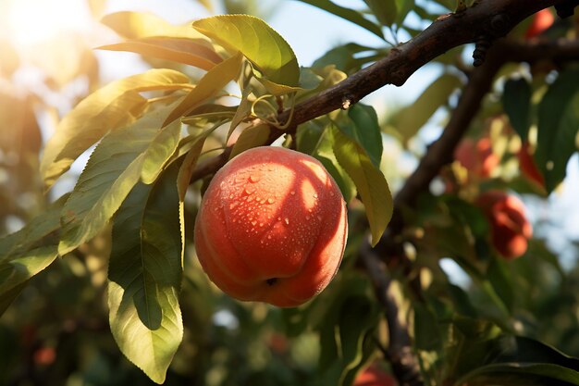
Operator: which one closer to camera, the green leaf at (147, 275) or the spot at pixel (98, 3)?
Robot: The green leaf at (147, 275).
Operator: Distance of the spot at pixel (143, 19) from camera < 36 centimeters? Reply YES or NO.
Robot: NO.
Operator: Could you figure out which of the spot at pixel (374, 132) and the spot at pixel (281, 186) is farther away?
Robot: The spot at pixel (374, 132).
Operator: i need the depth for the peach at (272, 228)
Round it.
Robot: 48 centimeters.
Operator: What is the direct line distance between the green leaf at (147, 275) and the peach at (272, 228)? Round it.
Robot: 7 centimeters.
